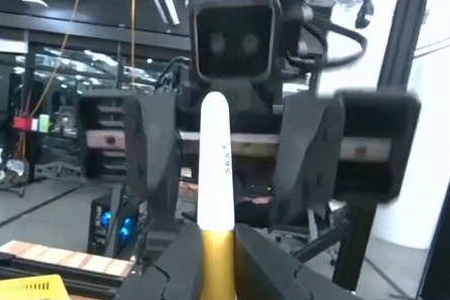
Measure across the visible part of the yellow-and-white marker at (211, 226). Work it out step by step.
Real size ~ 1.1 cm
Edge pixels: (199, 227), (233, 226)
Apparent size = sqrt((233 - 199)**2 + (227 - 226)**2) = 34 px
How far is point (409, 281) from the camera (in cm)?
305.2
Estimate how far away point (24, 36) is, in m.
4.522
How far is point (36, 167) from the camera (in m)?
4.507
